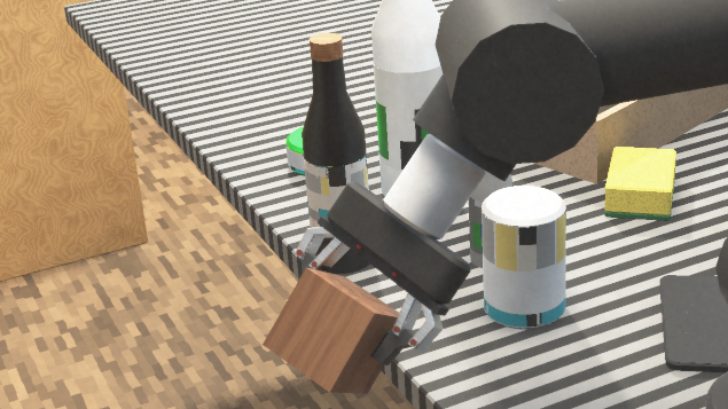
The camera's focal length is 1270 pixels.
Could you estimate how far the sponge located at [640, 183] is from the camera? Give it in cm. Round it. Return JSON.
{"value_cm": 129}
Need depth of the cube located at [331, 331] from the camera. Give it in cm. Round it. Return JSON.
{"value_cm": 86}
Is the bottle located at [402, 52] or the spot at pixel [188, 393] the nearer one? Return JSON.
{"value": "bottle located at [402, 52]"}
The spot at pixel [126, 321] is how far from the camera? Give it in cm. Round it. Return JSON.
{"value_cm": 250}
